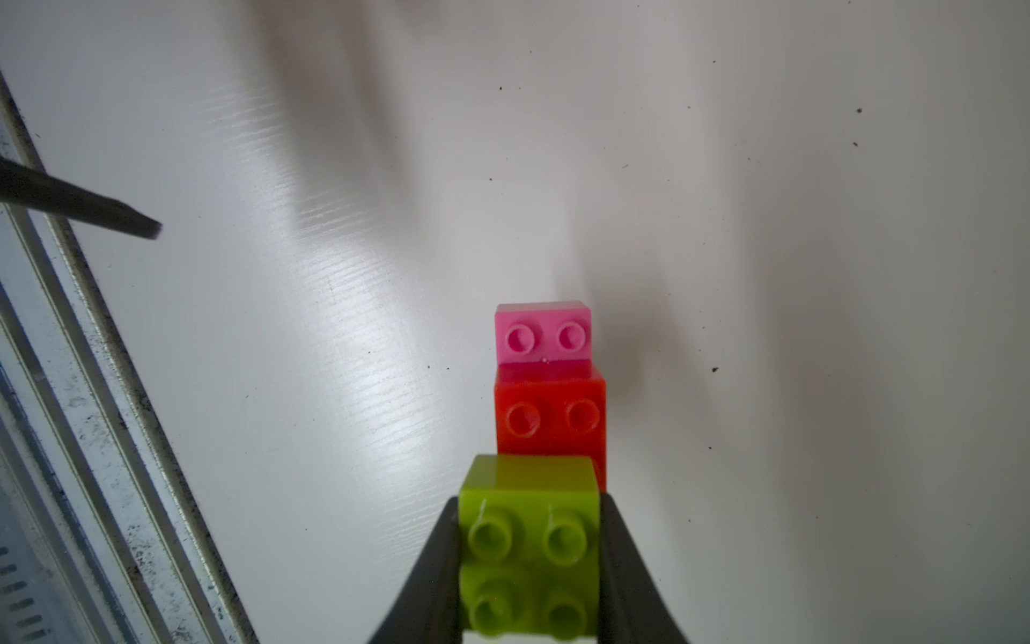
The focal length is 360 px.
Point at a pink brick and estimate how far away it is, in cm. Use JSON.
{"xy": [545, 331], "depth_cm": 10.7}
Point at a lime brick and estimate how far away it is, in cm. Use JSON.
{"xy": [527, 499], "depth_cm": 7.7}
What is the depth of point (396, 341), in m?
0.213
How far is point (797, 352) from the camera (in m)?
0.226
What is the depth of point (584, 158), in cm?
20.7
